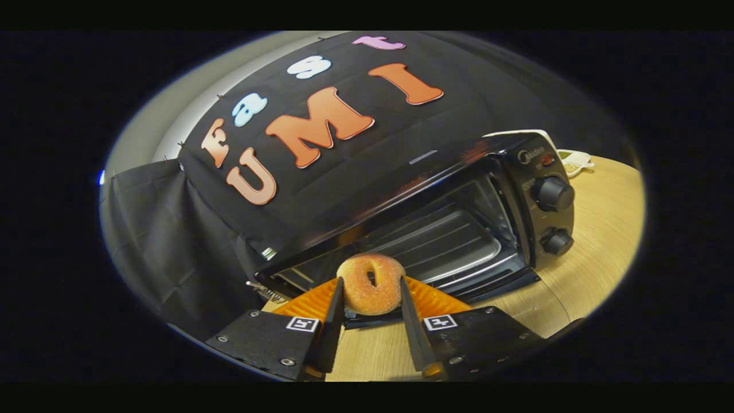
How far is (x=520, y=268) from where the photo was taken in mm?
146

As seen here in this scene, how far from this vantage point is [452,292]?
0.186m

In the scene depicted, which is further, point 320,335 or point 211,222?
point 211,222

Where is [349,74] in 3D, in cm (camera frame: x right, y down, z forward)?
(-8.8, -61.6, 52.2)

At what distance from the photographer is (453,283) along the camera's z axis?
0.605 ft

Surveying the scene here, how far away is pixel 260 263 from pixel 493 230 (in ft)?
3.681

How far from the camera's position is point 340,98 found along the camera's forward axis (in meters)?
0.570

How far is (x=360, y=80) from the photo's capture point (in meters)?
0.532

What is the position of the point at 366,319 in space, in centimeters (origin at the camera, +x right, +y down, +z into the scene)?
(-0.9, 17.0, 22.4)

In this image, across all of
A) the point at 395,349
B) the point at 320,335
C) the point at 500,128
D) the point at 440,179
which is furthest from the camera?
the point at 500,128

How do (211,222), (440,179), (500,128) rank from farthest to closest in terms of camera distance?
(211,222)
(500,128)
(440,179)

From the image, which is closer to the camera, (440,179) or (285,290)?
(440,179)

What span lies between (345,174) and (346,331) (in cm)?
61.5

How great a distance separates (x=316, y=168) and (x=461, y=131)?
0.590 m

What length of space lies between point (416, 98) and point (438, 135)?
0.179 metres

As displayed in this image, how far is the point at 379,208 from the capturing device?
15.2 cm

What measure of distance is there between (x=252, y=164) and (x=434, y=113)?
805 millimetres

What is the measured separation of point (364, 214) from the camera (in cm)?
16.1

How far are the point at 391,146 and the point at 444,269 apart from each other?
574mm

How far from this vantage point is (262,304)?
80.4 cm

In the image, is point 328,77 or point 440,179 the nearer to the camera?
point 440,179

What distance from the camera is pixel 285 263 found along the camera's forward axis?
0.617 feet

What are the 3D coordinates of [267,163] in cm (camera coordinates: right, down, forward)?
(-46.3, -25.5, 70.8)
